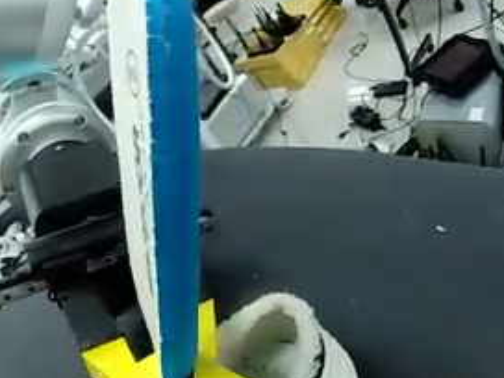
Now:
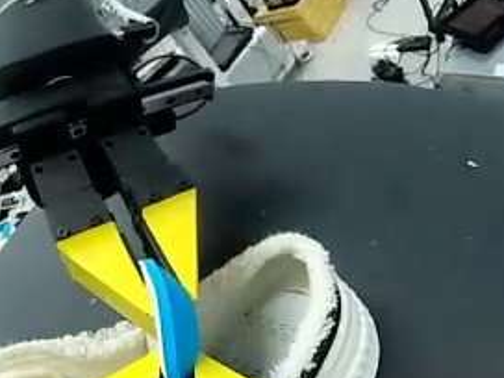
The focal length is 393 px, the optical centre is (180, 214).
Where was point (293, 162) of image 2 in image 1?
[281, 226]
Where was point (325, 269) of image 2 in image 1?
[310, 322]
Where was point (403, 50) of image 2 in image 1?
[379, 96]
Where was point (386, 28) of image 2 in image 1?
[363, 74]
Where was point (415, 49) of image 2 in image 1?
[392, 94]
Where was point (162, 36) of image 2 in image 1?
hidden
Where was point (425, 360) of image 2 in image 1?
out of view
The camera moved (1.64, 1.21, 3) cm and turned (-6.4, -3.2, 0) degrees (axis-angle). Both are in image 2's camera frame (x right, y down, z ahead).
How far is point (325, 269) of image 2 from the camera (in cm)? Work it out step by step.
In image 1: (310, 322)
Lens distortion: too large to triangulate
Depth ~ 13.0 cm
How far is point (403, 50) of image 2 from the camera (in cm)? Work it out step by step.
In image 1: (379, 96)
Lens distortion: too large to triangulate
Depth ~ 138.5 cm
